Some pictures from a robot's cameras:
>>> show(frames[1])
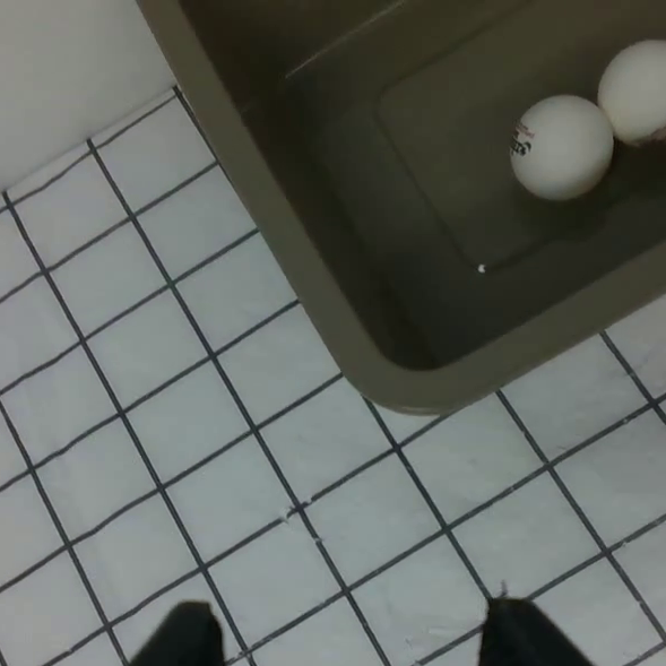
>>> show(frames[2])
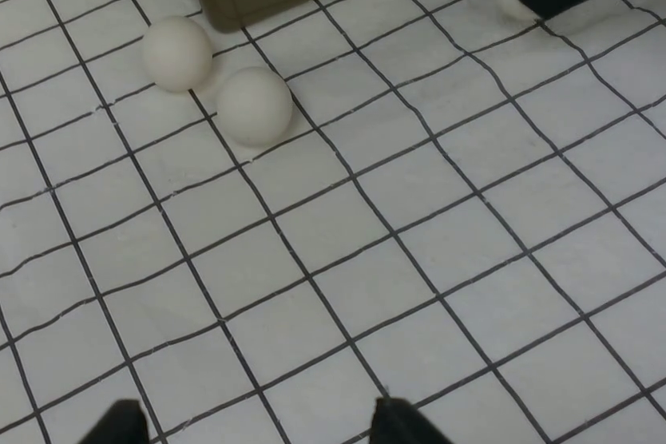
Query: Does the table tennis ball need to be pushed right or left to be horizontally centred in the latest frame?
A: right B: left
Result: A
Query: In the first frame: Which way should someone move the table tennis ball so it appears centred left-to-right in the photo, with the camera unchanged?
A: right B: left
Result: B
